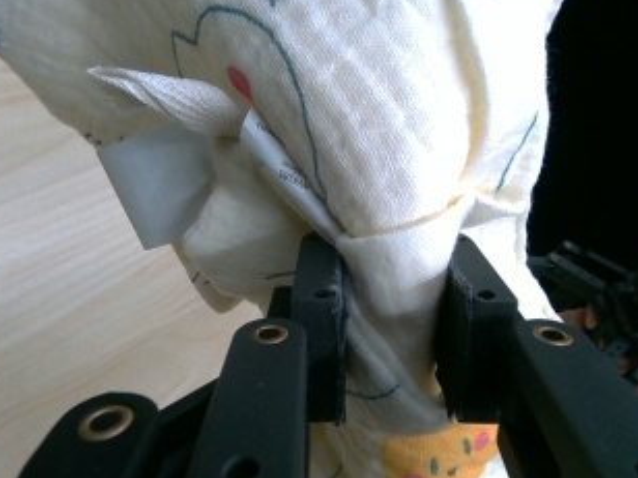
Operator: What depth would a depth sensor at the camera report for the cloth near (392, 121)? Tell me briefly.
Robot: Roughly 7.5 cm from the viewpoint.
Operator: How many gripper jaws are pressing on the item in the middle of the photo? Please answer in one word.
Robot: Two
Operator: Camera-to-spot at (30, 421) range? Tell me briefly.
Robot: Roughly 19.3 cm.
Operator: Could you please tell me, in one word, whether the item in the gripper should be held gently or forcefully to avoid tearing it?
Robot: Gently
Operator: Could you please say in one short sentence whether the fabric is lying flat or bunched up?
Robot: The fabric is bunched up.
